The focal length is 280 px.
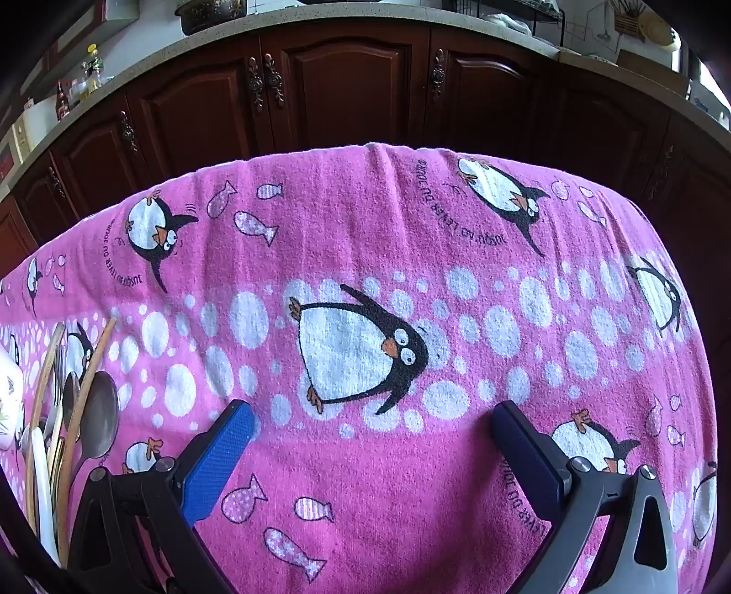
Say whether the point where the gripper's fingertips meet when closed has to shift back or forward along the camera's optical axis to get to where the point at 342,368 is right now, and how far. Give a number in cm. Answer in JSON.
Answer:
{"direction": "back", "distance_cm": 1.9}

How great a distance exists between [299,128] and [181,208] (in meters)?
0.643

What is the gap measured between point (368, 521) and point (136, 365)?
13.6 cm

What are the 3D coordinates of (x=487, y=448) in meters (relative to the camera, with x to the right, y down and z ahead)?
(0.046, 0.048, 0.095)

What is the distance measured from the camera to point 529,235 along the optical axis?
12.0 cm

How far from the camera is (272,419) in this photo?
0.104 metres

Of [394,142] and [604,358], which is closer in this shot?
[604,358]

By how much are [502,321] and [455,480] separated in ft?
0.226

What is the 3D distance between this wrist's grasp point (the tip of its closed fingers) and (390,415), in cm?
2.8

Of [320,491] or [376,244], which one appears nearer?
[320,491]

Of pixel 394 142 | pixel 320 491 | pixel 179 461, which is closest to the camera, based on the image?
pixel 179 461

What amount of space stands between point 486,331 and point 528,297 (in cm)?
2.9

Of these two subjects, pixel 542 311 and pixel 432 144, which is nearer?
pixel 542 311

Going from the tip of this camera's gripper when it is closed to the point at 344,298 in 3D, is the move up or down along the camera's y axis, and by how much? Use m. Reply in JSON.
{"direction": "up", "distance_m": 0.047}

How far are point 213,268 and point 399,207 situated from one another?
94 millimetres

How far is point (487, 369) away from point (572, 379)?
4.5 centimetres

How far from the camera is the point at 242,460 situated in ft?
0.307

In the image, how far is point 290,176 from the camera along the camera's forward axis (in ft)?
0.401

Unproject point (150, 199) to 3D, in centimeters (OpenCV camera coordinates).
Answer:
(-12.9, -7.4, 11.8)

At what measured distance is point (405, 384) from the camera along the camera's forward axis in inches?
4.22

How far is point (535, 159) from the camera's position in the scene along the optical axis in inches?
25.53

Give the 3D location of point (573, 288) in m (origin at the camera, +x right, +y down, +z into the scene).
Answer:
(0.105, -0.019, 0.116)

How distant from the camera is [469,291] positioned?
0.117m

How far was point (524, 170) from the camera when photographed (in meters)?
0.131

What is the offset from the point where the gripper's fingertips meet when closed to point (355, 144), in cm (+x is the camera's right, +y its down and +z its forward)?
(-3.5, -51.9, 51.3)

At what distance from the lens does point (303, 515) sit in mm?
82

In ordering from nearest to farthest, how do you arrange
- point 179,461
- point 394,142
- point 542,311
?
point 179,461 < point 542,311 < point 394,142
